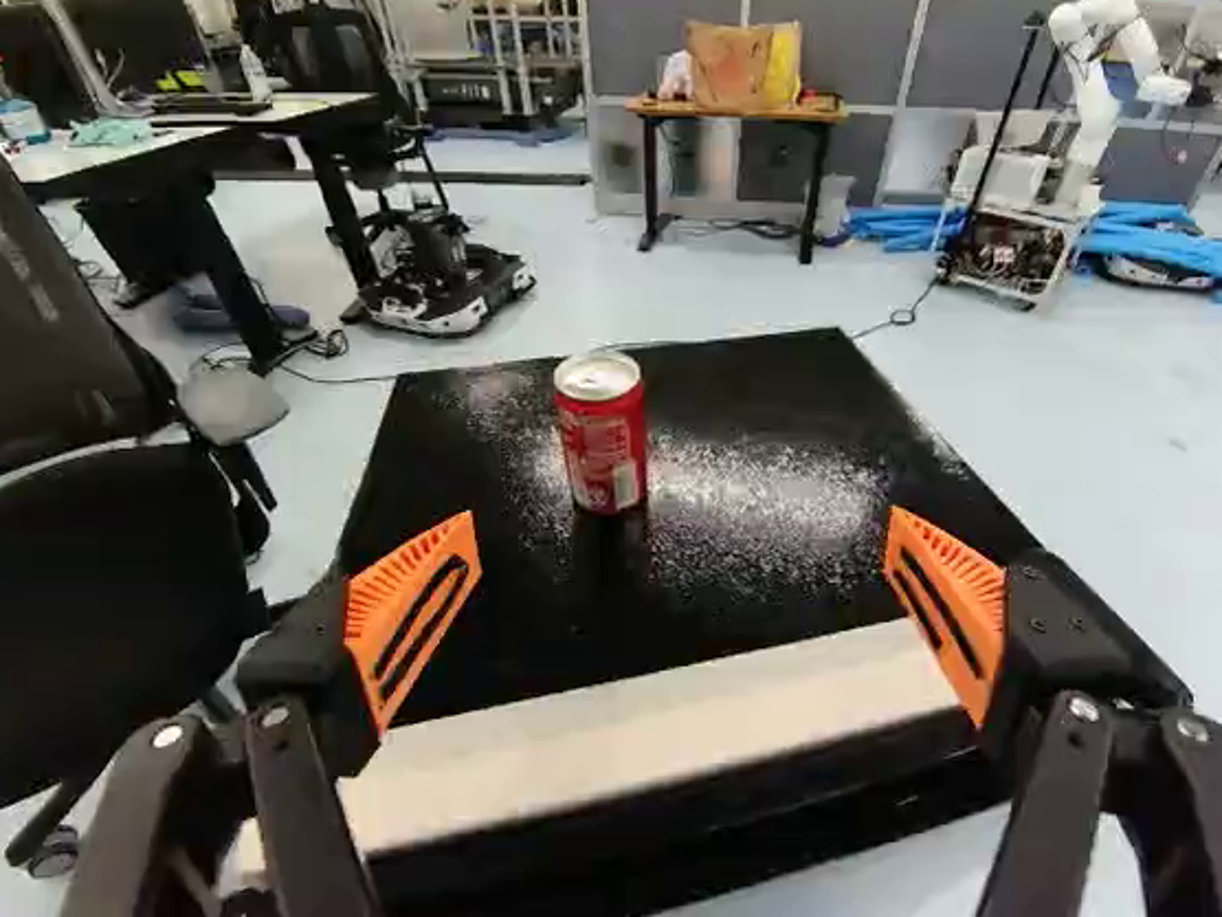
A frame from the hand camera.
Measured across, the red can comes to 0.054 metres.
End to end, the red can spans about 0.115 metres.
